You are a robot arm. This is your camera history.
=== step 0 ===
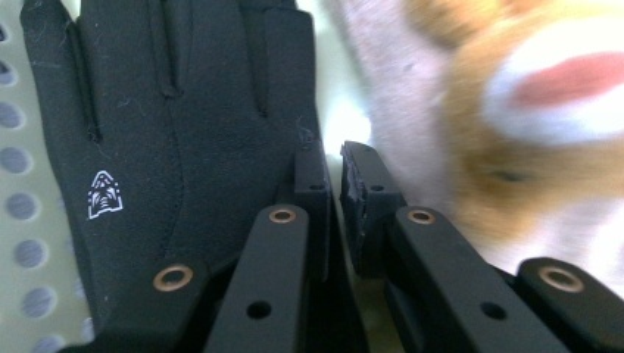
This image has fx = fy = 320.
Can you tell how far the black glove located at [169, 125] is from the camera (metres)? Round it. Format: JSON {"estimate_m": 0.08}
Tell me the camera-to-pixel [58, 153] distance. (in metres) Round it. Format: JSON {"estimate_m": 0.09}
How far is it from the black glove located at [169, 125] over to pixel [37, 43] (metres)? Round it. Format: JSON {"estimate_m": 0.05}
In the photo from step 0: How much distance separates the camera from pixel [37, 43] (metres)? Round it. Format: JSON {"estimate_m": 0.09}
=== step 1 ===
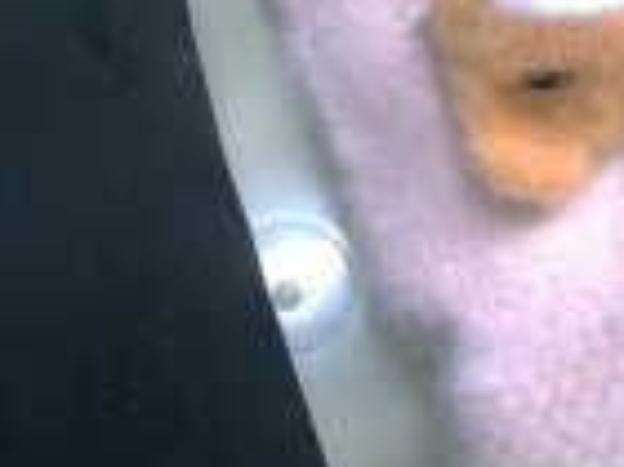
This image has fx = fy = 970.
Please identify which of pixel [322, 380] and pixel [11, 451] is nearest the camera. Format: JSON {"estimate": "pixel [11, 451]"}
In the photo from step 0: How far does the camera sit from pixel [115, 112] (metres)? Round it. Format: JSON {"estimate_m": 0.08}
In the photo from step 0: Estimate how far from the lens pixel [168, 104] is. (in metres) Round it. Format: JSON {"estimate_m": 0.08}
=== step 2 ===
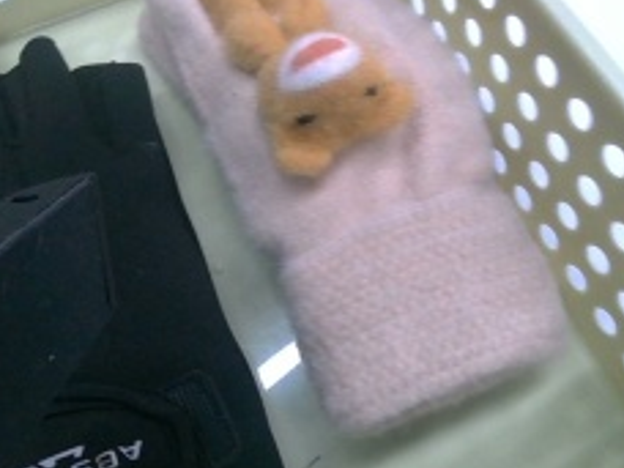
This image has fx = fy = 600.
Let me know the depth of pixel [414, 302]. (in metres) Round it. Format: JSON {"estimate_m": 0.16}
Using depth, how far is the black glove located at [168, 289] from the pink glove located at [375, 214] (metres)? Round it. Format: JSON {"estimate_m": 0.06}
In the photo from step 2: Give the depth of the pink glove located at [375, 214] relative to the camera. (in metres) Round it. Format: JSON {"estimate_m": 0.17}
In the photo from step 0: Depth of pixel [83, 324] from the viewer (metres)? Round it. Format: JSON {"estimate_m": 0.10}
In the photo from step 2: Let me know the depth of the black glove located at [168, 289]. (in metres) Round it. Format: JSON {"estimate_m": 0.17}
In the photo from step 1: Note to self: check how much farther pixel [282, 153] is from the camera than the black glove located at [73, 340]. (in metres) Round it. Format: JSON {"estimate_m": 0.04}
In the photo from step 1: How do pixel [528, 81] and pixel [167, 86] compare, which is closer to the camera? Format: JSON {"estimate": "pixel [528, 81]"}
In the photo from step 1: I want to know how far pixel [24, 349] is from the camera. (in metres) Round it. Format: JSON {"estimate_m": 0.13}
